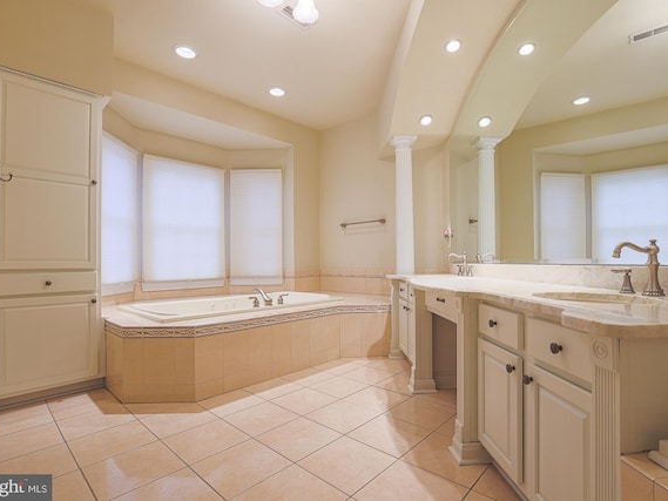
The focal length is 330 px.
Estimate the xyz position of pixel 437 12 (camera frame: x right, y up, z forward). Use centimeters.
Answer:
(64, 146, 202)

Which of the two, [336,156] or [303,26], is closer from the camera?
[303,26]

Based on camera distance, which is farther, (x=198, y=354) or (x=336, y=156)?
(x=336, y=156)

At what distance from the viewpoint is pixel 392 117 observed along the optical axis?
9.43 ft

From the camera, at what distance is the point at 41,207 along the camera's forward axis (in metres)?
2.21

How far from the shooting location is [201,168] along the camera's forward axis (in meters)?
3.91

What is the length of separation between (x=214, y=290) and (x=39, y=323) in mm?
1820

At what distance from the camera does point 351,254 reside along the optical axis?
4.04m

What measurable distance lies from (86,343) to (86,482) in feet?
4.02

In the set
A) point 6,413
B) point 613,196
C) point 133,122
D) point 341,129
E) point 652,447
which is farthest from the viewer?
point 341,129

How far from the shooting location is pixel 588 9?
1.51 m

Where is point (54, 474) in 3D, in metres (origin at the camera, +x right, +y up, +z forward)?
(-1.20, -0.97, 1.49)

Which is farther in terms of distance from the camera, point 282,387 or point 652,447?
point 282,387

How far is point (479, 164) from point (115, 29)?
9.43 feet

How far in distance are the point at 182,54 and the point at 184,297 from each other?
2350 mm

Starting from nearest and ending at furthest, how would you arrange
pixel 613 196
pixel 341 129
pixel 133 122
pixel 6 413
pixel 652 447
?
pixel 652 447 → pixel 613 196 → pixel 6 413 → pixel 133 122 → pixel 341 129

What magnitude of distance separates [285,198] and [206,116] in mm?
1253

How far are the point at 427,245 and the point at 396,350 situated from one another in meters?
1.09

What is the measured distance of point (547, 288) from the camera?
156 centimetres

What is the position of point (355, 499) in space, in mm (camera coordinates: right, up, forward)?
(84, -967, 1293)

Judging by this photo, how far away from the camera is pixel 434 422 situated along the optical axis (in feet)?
6.17

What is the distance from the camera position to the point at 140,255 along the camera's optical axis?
3.52 metres

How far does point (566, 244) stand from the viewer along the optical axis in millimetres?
1645
